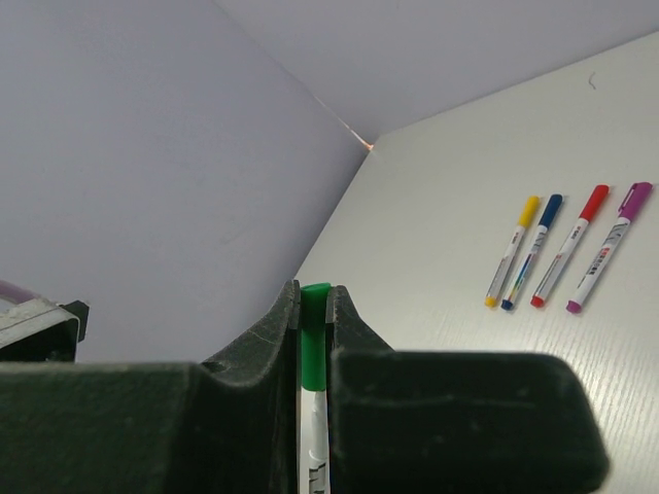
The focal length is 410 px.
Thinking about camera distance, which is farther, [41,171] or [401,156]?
[401,156]

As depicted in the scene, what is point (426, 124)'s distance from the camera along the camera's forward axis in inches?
31.13

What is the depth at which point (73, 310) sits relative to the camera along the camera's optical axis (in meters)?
0.20

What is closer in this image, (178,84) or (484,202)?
(484,202)

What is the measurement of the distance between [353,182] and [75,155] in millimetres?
518

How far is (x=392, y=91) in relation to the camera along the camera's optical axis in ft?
2.58

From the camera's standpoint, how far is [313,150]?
913 millimetres

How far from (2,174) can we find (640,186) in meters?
0.83

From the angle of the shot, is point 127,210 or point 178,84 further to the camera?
point 178,84

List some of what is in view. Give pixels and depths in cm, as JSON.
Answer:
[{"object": "dark green cap", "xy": [315, 328], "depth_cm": 13.6}]

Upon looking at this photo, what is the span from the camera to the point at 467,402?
3.6cm

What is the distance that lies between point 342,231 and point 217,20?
19.25 inches

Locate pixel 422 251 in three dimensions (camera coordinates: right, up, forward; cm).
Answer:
(11.8, -1.0, 56.2)

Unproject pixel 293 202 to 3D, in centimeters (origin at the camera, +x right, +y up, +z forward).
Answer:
(-9.4, 9.1, 88.2)

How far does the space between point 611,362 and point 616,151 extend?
23.6 centimetres

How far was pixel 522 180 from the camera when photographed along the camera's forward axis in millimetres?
502

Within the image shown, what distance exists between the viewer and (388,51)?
2.326 ft

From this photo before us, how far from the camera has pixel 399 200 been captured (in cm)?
69.7
